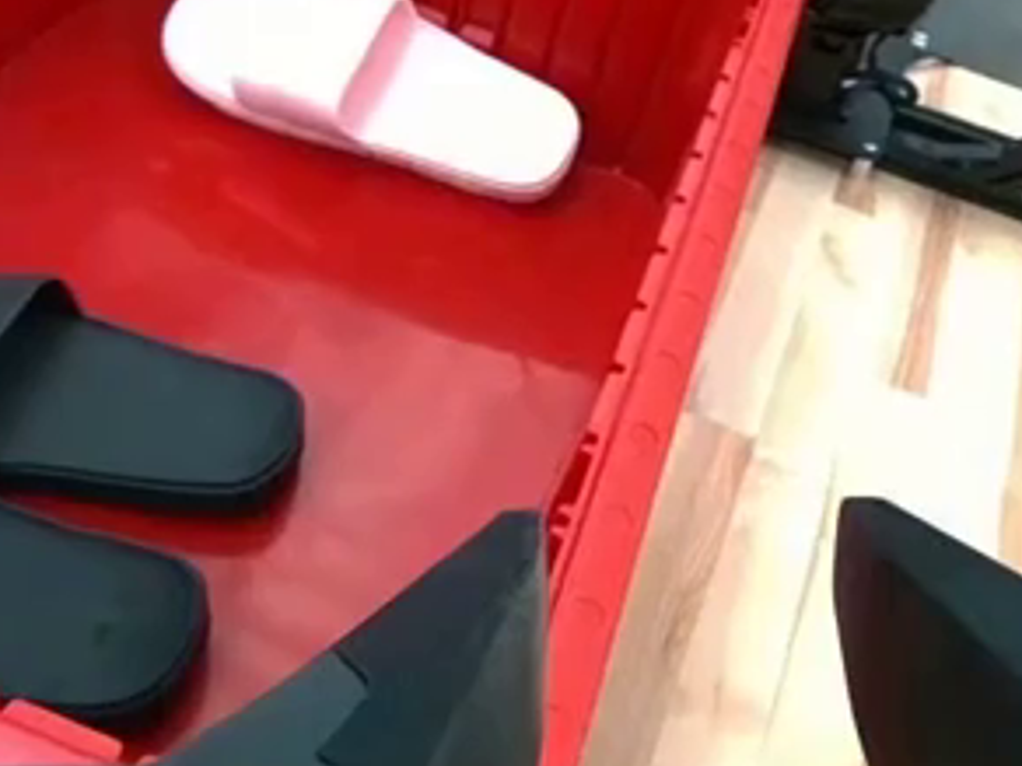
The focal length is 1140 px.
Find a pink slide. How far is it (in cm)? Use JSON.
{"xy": [306, 50], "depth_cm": 64.3}
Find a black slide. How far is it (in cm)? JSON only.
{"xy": [75, 407], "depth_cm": 49.1}
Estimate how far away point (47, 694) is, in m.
0.41
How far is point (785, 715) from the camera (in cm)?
50.5
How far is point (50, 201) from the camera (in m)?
0.61
